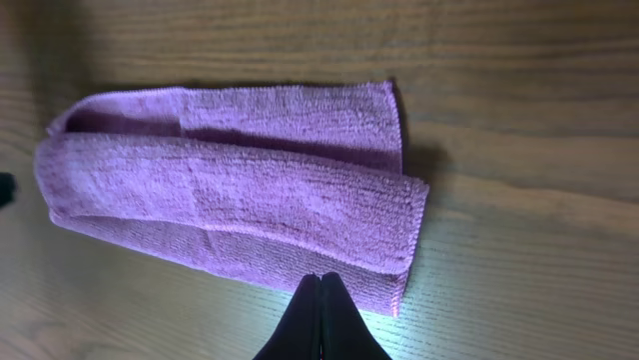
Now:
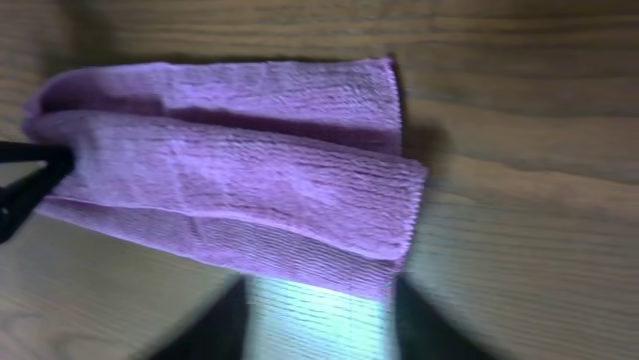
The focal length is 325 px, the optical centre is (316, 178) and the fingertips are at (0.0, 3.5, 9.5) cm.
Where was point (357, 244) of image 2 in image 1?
[362, 258]
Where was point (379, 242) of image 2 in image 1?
[384, 256]
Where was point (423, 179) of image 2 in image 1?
[425, 196]
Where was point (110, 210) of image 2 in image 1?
[127, 225]
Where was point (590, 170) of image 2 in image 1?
[587, 188]
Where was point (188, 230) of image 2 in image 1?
[201, 244]
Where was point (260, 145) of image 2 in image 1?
[272, 163]
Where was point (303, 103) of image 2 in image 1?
[308, 126]
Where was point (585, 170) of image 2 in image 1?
[582, 188]
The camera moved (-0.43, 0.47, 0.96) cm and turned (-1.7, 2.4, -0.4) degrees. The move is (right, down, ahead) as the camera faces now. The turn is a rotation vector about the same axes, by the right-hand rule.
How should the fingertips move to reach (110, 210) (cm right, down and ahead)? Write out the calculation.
In image 1: (127, 225)
Lens distortion: small
Without the rotation = (127, 225) rotated by (1.7, -2.4, 0.4) degrees = (109, 215)
Shift in y = 215 - 210 = 5 px, too small to triangulate
Depth ~ 24.3 cm
Right of the camera ~ -15.6 cm
Down from the camera ~ 2.4 cm
Offset = (right, down, depth) - fingertips = (-15.6, 2.4, 24.3) - (0.0, 3.5, 9.5) = (-15.6, -1.1, 14.8) cm
Between the fingers? no
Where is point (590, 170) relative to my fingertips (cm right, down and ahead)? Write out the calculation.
In image 1: (587, 188)
Lens distortion: small
Without the rotation = (587, 188) rotated by (1.7, -2.4, 0.4) degrees = (565, 180)
Shift in x = 565 - 590 = -25 px
Pixels from centre = 565 - 316 = 249 px
Depth = (focal length * move right - pixels from centre * move ahead) / shift = (325 * (-0.43) - 249 * 0.96) / (-25) = (-139.75 - 239.04) / (-25) = -378.79 / (-25) = 15.2 cm
Right of the camera ~ 13.0 cm
Down from the camera ~ -0.4 cm
Offset = (right, down, depth) - fingertips = (13.0, -0.4, 15.2) - (0.0, 3.5, 9.5) = (13.0, -3.9, 5.7) cm
Between the fingers? no
